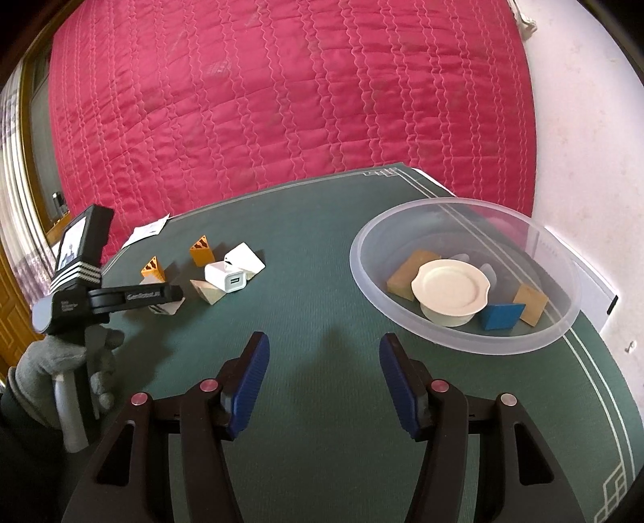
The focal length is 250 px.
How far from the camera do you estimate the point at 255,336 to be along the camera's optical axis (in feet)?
0.360

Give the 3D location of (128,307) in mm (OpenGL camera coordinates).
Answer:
(-164, -30, -161)

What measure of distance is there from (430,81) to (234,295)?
653 mm

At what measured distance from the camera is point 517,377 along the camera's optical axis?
0.121m

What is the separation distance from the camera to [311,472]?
10.8 cm

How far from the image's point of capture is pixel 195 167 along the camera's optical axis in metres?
0.556

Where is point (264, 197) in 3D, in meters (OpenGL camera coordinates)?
(-0.128, 0.164, -0.522)

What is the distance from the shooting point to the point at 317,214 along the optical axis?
38.9cm

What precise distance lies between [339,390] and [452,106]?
2.257ft

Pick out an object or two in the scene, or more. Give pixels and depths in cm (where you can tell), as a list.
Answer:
- cream plate (450, 288): 17.7 cm
- clear plastic bowl (356, 250)
- blue block (501, 316): 14.9 cm

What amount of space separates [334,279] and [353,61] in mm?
542

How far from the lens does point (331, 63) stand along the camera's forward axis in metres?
0.431

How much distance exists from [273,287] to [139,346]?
0.563 feet

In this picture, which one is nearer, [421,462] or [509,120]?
[421,462]

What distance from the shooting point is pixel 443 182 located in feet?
1.933

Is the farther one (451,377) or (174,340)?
(174,340)

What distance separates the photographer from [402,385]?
0.079 m

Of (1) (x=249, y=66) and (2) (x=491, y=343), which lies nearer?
(2) (x=491, y=343)
